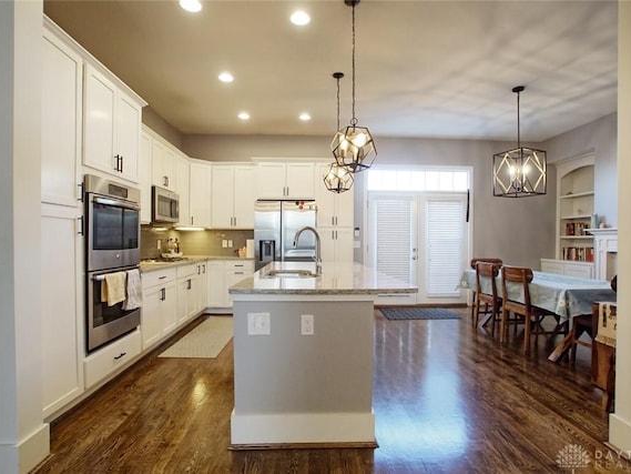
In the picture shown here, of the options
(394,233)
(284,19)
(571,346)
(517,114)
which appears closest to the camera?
(284,19)

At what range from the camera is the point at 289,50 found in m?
3.29

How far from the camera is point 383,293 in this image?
196 centimetres

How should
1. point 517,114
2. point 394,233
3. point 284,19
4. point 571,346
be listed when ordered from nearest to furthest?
1. point 284,19
2. point 571,346
3. point 517,114
4. point 394,233

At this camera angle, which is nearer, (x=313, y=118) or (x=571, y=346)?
(x=571, y=346)

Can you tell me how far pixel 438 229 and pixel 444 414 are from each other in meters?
4.29

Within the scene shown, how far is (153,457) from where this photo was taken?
192cm

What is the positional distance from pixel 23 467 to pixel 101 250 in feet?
4.49

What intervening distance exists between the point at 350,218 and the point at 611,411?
3.80 meters

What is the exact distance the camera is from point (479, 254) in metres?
6.13

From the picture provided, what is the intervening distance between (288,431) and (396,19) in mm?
3074

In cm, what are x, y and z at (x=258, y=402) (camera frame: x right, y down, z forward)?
(-32, 95, 204)

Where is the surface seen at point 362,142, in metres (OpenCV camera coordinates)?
(0.37, -0.75, 2.79)

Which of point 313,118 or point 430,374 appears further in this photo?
point 313,118

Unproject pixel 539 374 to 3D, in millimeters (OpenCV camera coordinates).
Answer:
(1966, 1206, 3021)

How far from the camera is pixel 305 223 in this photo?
5326 millimetres

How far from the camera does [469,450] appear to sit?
6.44ft

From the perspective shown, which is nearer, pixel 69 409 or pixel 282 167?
pixel 69 409

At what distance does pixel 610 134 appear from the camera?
15.9 feet

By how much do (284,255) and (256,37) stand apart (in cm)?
297

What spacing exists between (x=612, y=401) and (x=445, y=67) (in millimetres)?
3224

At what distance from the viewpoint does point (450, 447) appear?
6.51ft

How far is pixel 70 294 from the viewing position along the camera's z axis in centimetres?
238
